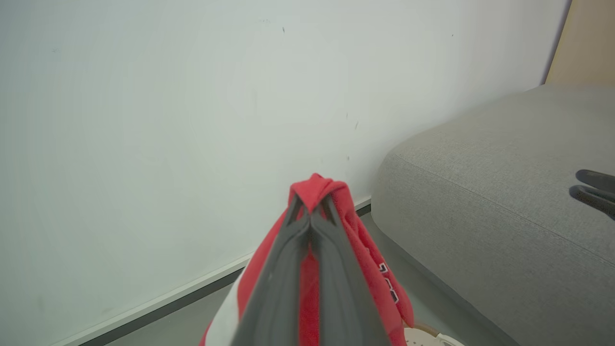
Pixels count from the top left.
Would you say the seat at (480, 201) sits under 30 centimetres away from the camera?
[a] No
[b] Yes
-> a
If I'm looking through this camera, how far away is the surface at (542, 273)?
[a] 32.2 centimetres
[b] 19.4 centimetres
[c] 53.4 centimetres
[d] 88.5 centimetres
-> a
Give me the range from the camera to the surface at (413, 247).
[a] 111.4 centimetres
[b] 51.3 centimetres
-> b
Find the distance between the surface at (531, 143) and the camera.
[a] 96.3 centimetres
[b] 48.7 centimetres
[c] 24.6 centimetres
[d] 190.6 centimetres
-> b
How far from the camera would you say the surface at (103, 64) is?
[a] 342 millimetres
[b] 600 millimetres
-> a
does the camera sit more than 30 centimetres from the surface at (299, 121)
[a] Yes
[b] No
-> a
